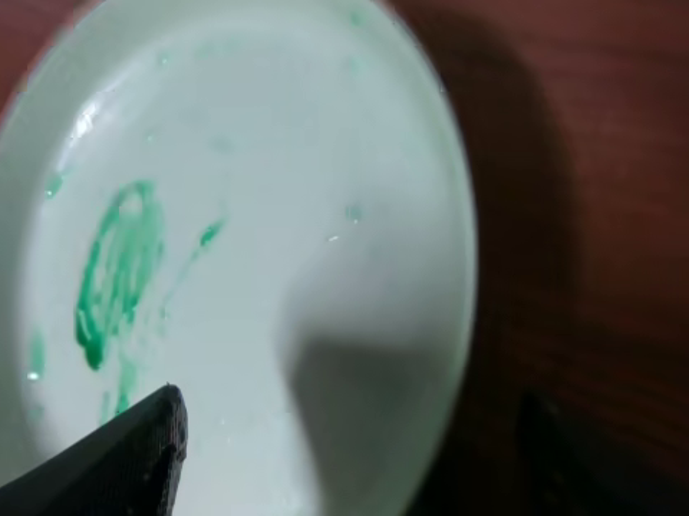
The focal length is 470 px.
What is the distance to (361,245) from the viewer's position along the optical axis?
0.489 ft

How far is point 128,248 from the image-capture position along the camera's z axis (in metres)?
0.179

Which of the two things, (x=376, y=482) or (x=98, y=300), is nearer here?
(x=376, y=482)

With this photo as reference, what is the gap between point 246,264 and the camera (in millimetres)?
161

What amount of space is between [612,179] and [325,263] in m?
0.091

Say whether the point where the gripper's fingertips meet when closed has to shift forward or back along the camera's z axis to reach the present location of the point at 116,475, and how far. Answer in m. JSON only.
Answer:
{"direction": "back", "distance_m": 0.023}

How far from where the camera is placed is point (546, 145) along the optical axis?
5.81 inches

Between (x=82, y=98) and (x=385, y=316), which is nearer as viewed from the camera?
(x=385, y=316)

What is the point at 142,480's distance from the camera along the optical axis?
78 mm

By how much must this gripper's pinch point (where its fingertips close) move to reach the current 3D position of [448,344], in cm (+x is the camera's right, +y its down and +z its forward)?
(3.0, -0.9, 4.0)

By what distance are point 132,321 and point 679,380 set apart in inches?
6.77

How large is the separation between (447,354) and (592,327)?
1.57 inches

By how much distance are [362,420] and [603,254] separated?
84mm

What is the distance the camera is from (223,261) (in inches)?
6.47

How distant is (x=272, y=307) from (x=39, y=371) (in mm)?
101

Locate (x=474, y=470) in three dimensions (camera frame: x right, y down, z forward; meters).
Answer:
(0.035, 0.057, 0.125)

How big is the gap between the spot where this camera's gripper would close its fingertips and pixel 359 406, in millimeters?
43

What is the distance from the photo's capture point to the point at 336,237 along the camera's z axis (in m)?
0.152

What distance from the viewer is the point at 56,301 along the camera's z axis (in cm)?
18.5

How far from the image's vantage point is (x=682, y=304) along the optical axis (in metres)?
0.122

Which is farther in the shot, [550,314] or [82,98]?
[82,98]

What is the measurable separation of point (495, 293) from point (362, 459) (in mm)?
62

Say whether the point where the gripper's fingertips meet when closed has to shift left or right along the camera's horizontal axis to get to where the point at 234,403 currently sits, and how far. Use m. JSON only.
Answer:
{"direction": "left", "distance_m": 0.035}

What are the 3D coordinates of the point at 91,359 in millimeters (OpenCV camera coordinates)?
(-95, 38, 173)

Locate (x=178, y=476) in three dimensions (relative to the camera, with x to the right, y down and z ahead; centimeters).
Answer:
(-3.2, 4.2, 8.9)
